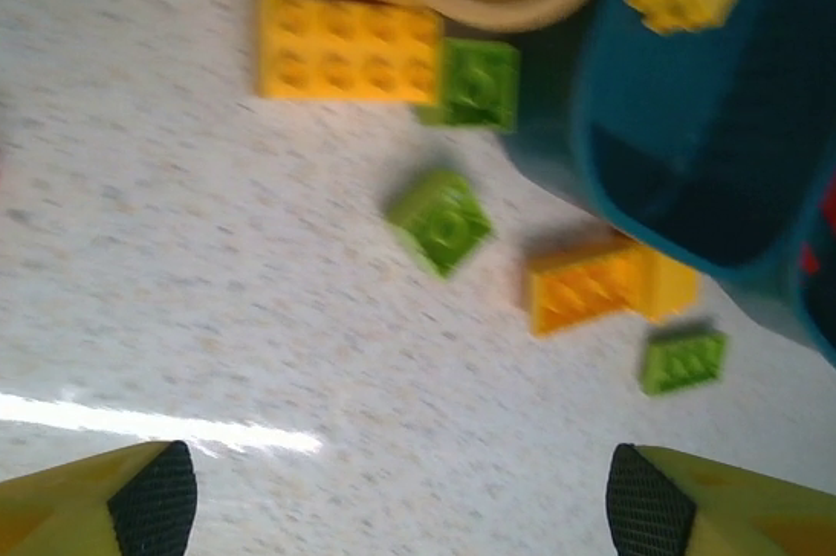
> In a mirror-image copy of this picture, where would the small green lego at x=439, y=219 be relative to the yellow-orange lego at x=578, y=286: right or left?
right
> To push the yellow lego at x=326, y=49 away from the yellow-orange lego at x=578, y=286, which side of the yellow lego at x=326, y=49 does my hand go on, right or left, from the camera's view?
right
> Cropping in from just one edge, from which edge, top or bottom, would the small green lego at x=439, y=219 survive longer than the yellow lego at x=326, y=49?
top
